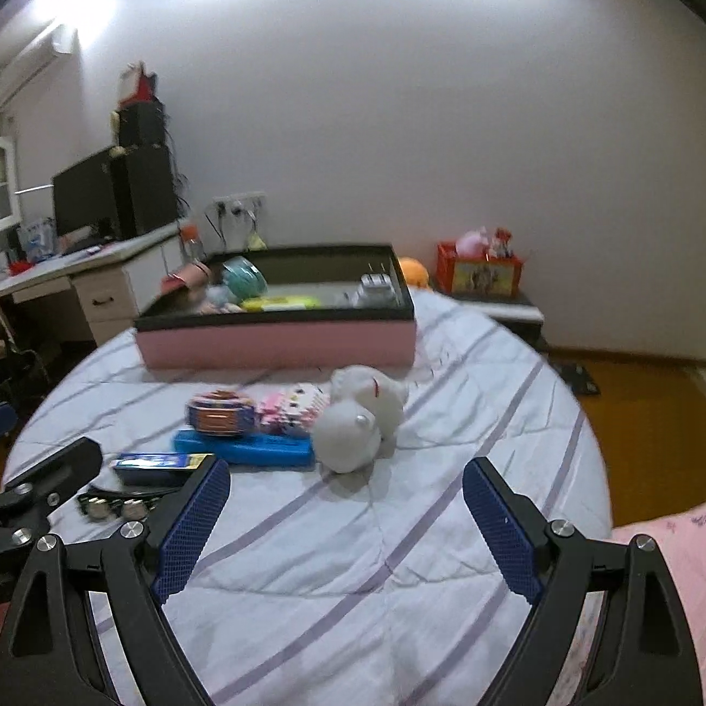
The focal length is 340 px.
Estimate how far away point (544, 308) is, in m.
1.411
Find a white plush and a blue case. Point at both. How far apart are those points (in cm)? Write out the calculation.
White plush: at (346, 435), depth: about 18.8 cm
Blue case: at (256, 449), depth: about 20.8 cm
Gap across the image: about 6.0 cm
Depth gap = 20.8 - 18.8 = 2.0 cm
Straight-line distance = sqrt(gap across the image^2 + depth gap^2) = sqrt(6.0^2 + 2.0^2) = 6.3 cm
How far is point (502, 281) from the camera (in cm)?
115.8
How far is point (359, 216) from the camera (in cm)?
127.4
